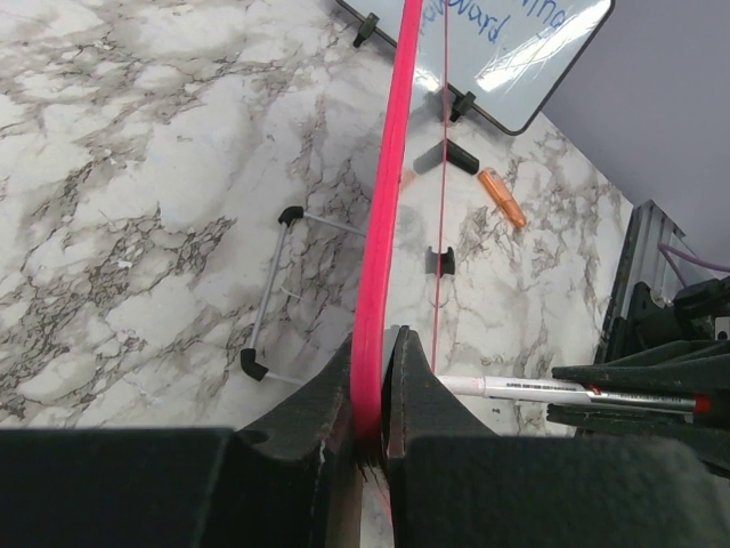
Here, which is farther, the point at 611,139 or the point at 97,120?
the point at 611,139

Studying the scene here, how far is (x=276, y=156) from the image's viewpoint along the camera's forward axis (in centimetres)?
46.0

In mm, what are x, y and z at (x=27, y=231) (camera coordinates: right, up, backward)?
(-215, 27, -331)

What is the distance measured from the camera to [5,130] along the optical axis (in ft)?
1.165

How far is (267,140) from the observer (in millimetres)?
464

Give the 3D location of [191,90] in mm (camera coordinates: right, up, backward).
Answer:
(-152, 161, -448)

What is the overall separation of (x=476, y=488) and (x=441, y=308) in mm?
446

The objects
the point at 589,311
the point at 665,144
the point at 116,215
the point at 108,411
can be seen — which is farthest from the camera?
the point at 665,144

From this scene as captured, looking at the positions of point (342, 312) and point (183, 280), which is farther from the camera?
point (342, 312)

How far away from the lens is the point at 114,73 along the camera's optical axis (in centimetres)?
41.8

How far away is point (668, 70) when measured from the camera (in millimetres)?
682

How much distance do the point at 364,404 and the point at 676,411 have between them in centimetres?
15.8

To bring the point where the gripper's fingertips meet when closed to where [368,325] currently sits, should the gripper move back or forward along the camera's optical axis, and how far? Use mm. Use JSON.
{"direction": "back", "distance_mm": 46}

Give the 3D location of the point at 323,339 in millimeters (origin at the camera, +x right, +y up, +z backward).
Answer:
(-32, -52, -397)

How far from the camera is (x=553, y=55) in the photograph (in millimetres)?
607

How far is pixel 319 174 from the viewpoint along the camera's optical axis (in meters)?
0.477

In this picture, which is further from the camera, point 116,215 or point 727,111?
point 727,111

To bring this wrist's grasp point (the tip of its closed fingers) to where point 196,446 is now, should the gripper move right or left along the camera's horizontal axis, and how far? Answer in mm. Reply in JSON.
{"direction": "left", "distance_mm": 16}

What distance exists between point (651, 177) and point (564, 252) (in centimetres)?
30.3

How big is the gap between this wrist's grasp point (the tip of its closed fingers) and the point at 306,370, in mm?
240

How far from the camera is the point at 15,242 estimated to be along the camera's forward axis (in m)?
0.325

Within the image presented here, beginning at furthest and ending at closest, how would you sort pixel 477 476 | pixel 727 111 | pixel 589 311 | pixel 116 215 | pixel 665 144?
1. pixel 665 144
2. pixel 727 111
3. pixel 589 311
4. pixel 116 215
5. pixel 477 476

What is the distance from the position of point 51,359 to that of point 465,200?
425 millimetres

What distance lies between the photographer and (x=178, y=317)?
351 millimetres

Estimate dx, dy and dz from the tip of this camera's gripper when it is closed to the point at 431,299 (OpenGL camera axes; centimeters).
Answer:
(6.0, -0.4, -32.1)

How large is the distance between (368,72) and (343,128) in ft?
0.372

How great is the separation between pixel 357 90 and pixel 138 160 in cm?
26.7
